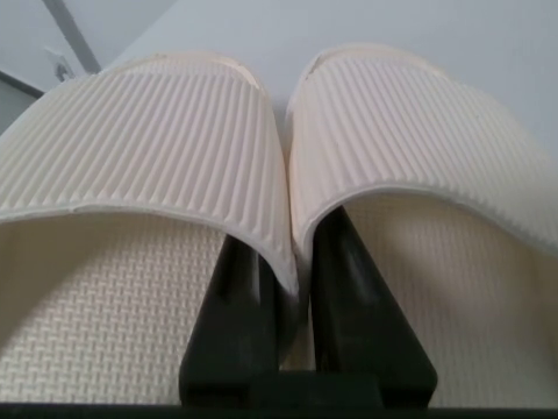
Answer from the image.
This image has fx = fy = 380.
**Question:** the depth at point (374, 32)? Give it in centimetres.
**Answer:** I'd say 30.4 cm.

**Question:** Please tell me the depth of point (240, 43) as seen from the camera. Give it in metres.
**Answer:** It's roughly 0.302 m from the lens.

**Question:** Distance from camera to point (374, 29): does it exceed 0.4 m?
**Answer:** no

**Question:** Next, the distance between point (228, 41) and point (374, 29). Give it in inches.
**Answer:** About 4.6 in apart.

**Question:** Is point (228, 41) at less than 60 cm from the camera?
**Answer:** yes

